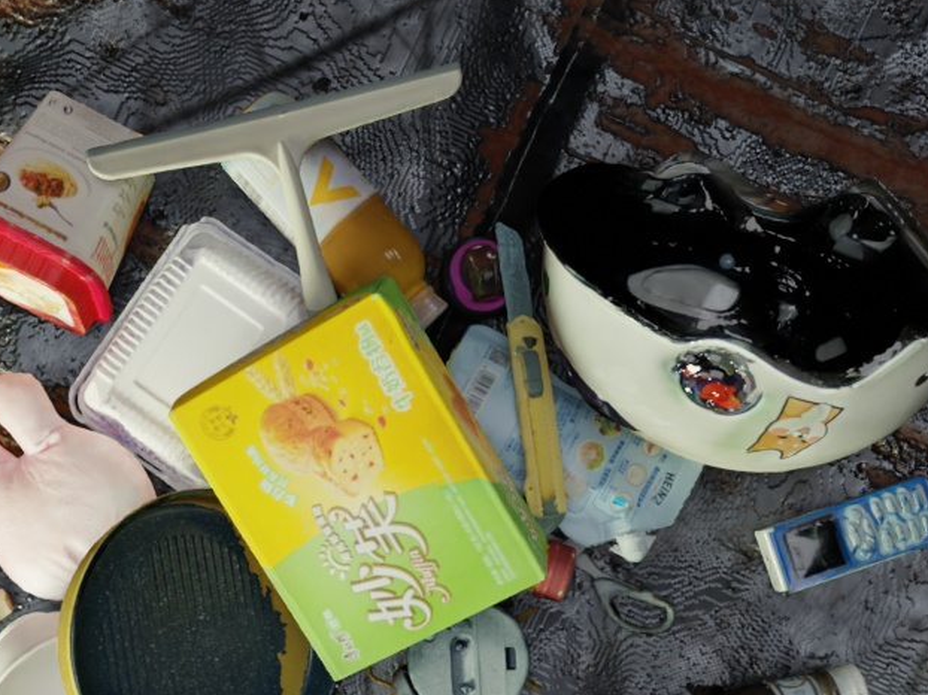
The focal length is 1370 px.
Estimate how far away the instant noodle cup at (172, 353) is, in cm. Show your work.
Opposite edges: (263, 252), (130, 450)
True span ≈ 16.4 cm
Span in pixels = √((263 - 130)² + (450 - 252)²) = 239 px
Distance = focal length · true span / span in pixels = 1370 · 16.4 / 239 = 94.0 cm
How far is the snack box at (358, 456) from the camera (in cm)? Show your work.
Opposite edges: (276, 338), (448, 628)
True span ≈ 21.3 cm
Span in pixels = √((448 - 276)² + (628 - 338)²) = 337 px
Distance = focal length · true span / span in pixels = 1370 · 21.3 / 337 = 86.6 cm
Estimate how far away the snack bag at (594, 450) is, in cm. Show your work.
Opposite edges: (447, 364), (677, 517)
True span ≈ 19.1 cm
Span in pixels = √((677 - 447)² + (517 - 364)²) = 276 px
Distance = focal length · true span / span in pixels = 1370 · 19.1 / 276 = 94.8 cm
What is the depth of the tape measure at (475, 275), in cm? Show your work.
Opposite edges: (477, 237), (477, 314)
True span ≈ 5.3 cm
Span in pixels = 314 - 237 = 77 px
Distance = focal length · true span / span in pixels = 1370 · 5.3 / 77 = 94.3 cm
